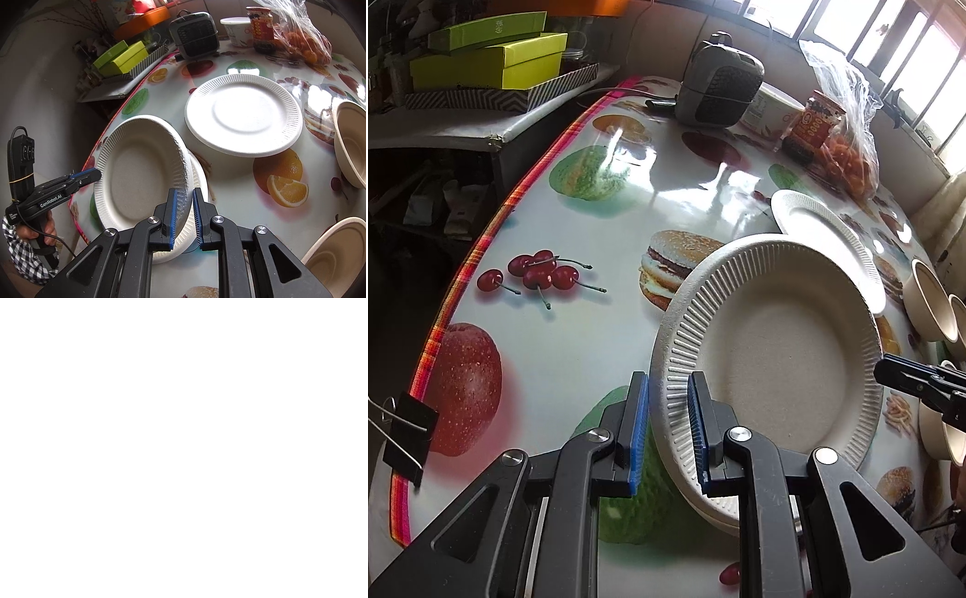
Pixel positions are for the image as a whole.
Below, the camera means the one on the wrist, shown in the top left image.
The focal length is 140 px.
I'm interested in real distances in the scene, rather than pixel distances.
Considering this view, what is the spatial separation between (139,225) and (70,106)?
112.5 cm

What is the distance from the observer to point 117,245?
0.06 meters

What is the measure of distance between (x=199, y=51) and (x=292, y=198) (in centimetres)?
38.6

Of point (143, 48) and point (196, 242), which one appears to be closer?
point (196, 242)

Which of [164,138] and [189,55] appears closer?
[164,138]

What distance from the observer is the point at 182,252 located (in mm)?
124

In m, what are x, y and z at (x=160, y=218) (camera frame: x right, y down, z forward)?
(-0.014, 0.040, 0.083)

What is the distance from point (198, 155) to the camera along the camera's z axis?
18.6 cm

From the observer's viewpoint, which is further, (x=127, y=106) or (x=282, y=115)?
(x=127, y=106)

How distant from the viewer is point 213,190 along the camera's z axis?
15.7 cm

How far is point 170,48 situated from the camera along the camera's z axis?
0.50 metres

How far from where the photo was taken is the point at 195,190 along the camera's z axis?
0.389ft

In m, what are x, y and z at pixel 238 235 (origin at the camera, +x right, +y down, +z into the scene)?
(0.030, 0.043, 0.063)

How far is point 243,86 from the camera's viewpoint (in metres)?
0.21

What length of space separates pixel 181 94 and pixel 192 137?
115 millimetres

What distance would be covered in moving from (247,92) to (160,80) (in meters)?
0.23

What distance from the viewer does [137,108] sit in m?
0.30
